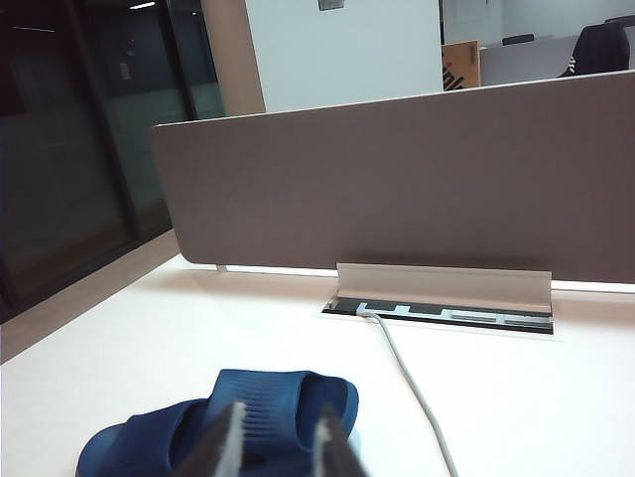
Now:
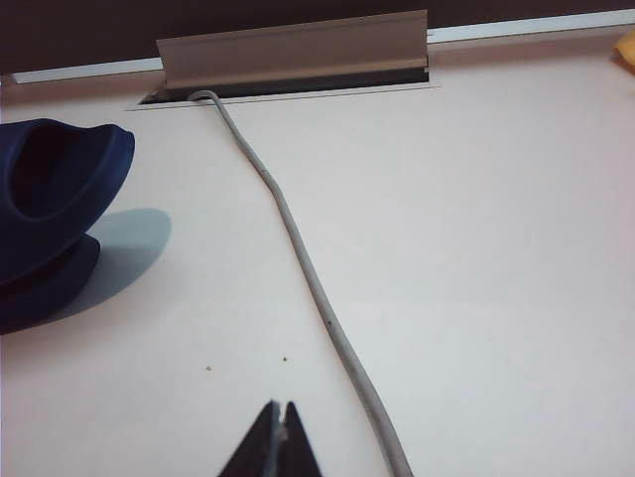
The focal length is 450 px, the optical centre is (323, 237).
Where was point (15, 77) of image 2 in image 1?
[227, 267]
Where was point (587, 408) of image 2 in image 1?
out of view
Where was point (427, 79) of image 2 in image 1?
[551, 331]
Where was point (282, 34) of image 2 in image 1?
[433, 273]
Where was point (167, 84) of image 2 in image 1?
[338, 293]
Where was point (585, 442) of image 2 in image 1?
out of view
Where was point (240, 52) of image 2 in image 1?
[398, 280]
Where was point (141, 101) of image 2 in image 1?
[323, 309]
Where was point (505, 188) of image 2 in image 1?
[618, 463]
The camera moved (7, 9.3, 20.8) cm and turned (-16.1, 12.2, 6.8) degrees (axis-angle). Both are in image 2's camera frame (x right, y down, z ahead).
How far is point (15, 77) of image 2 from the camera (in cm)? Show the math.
Match in image 1: (227, 267)
Lens distortion: small
Corrected for the turn = (227, 267) rotated by (16.1, -12.2, -6.8) degrees = (114, 155)
Disparity in x = 114 - 15 = 99 px
Pixels from centre = 114 - 323 = -209 px
Depth = (focal length * move right - pixels from centre * move ahead) / disparity = (450 * 7 - (-209) * 20.8) / 99 = (3150 - (-4347.2)) / 99 = 7497.2 / 99 = 75.7 cm
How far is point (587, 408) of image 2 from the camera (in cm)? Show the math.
Match in image 1: out of view, so can't triangulate
Depth ≈ 20.2 cm
